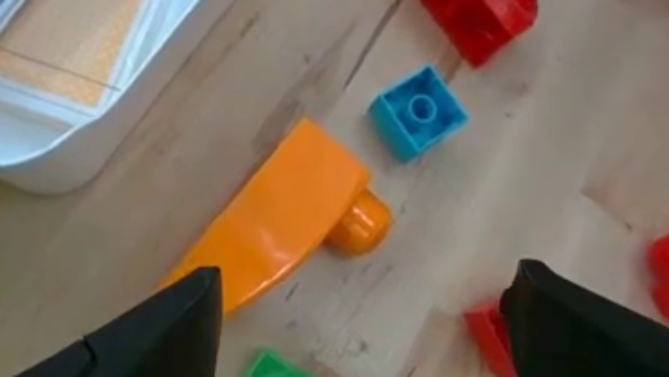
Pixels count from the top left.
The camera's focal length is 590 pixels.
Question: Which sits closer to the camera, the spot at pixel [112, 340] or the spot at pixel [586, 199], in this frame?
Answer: spot at pixel [112, 340]

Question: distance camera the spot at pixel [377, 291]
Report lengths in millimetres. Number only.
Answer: 266

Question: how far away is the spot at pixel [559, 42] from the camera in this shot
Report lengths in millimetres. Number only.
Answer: 323

